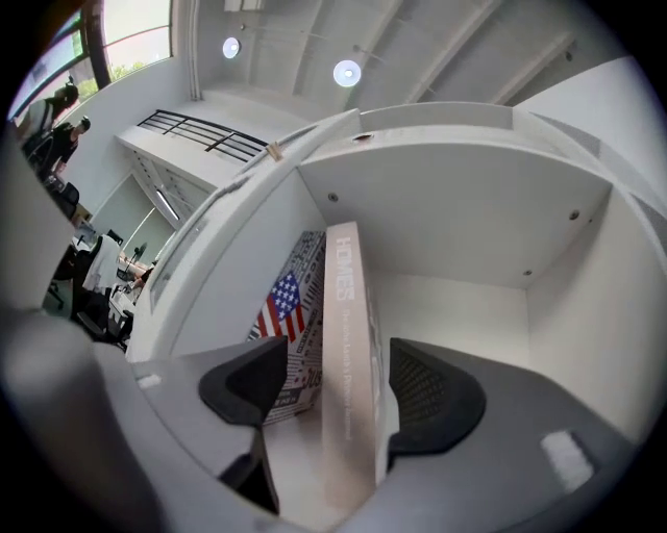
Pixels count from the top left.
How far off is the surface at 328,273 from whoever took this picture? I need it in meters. Approx. 0.15 meters
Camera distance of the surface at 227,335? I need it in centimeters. Approx. 13 centimeters
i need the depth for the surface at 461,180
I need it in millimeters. Approx. 124 millimeters
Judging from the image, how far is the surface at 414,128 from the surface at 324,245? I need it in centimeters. Approx. 19 centimeters
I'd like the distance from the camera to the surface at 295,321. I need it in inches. Approx. 7 inches
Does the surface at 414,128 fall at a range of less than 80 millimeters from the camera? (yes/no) No
